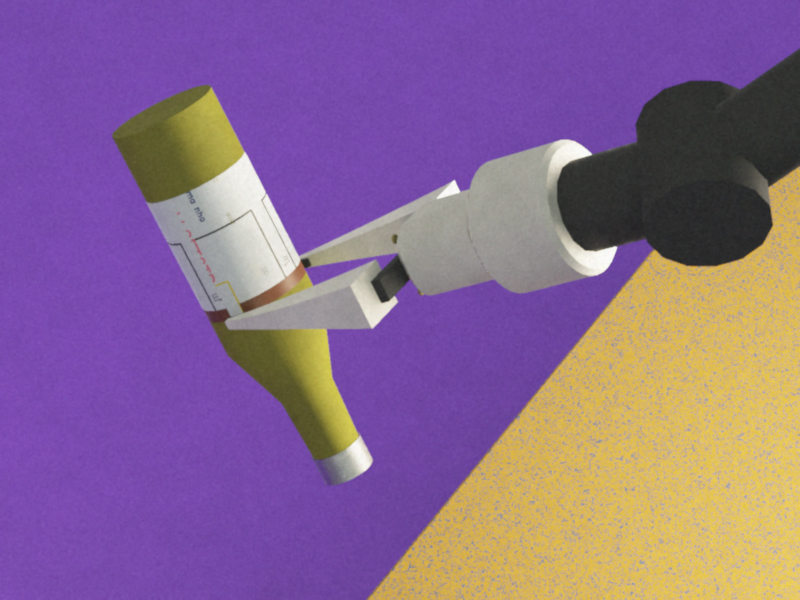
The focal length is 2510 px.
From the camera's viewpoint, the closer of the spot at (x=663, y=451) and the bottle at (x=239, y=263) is the bottle at (x=239, y=263).
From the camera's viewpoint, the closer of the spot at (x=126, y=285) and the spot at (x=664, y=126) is the spot at (x=664, y=126).
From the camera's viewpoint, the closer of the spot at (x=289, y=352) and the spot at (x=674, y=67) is the spot at (x=289, y=352).
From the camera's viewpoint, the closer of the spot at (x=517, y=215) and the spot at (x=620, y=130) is the spot at (x=517, y=215).
